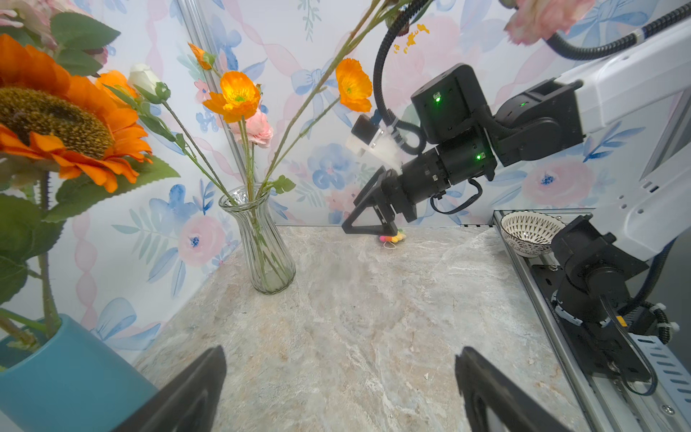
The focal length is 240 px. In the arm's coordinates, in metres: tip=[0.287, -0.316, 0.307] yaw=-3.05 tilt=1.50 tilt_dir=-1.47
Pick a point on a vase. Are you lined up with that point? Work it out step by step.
Vase: pixel (270, 261)
Where the gripper would land, going straight down: below the image
Error right in the image ~ -0.184 m
Error up in the image ~ 0.345 m
Image right, in the arm's axes = (cos(yaw), sin(yaw)) = (cos(-3.05), sin(-3.05)) = (-0.996, -0.091)
Image up, in the arm's axes = (-sin(yaw), cos(yaw)) = (0.091, -0.996)
Move = error right * image right + error up * image up = -0.184 * (-0.996, -0.091) + 0.345 * (0.091, -0.996) = (0.215, -0.327) m
New position = tip + move = (0.287, -0.316) + (0.215, -0.327) = (0.502, -0.643) m
Length of the move = sqrt(0.215**2 + (-0.327)**2) = 0.391 m
Lined up (within 0.02 m)? 0.391 >= 0.02, so no
